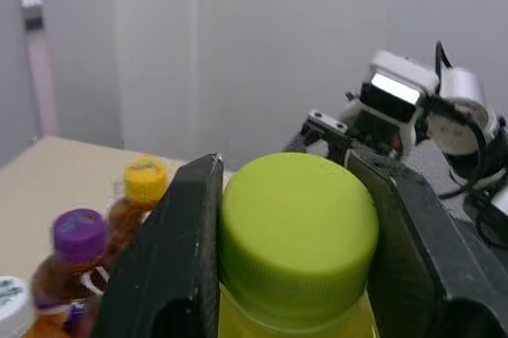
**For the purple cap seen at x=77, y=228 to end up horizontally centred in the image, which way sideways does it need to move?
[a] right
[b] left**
a

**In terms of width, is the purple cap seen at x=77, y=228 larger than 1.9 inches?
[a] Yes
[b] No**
b

